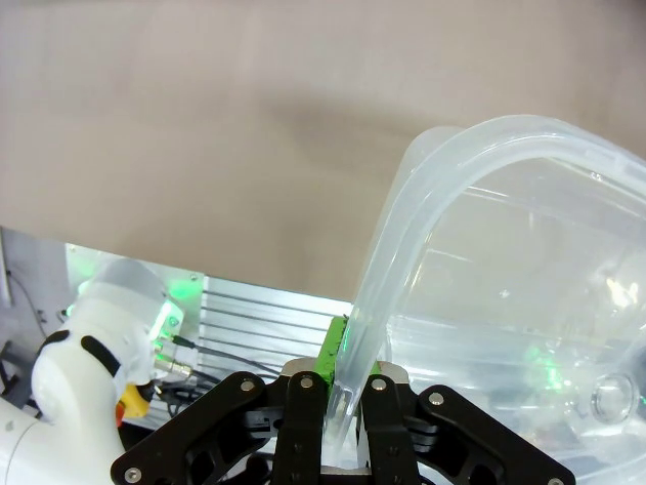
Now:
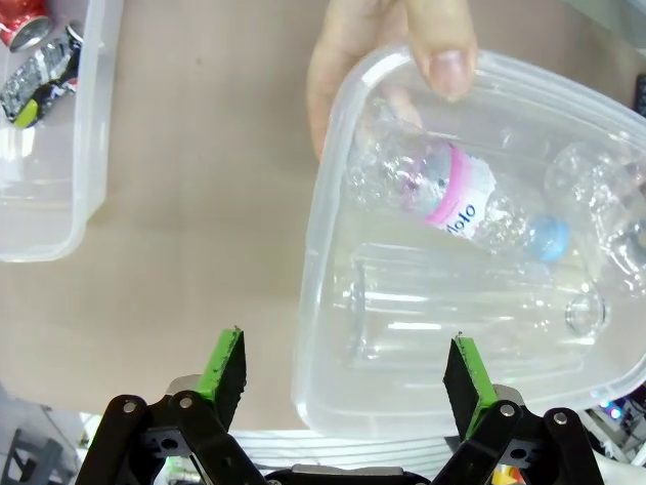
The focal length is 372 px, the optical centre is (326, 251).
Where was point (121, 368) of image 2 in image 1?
[130, 174]
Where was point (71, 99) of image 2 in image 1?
out of view
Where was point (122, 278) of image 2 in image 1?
[164, 54]
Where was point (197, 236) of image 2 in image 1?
[263, 13]
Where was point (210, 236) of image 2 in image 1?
[278, 14]
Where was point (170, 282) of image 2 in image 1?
[219, 61]
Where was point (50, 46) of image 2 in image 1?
out of view
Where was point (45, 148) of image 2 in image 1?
out of view
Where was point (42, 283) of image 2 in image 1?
[69, 65]
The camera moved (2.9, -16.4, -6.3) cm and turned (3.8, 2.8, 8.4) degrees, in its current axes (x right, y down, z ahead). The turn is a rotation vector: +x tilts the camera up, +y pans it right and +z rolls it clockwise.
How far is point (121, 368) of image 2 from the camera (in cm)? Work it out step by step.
Match in image 1: (130, 174)
Lens distortion: too large to triangulate
Depth ≈ 38.2 cm
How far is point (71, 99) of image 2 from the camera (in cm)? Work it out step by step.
Match in image 1: out of view, so can't triangulate
Depth ≈ 28.1 cm
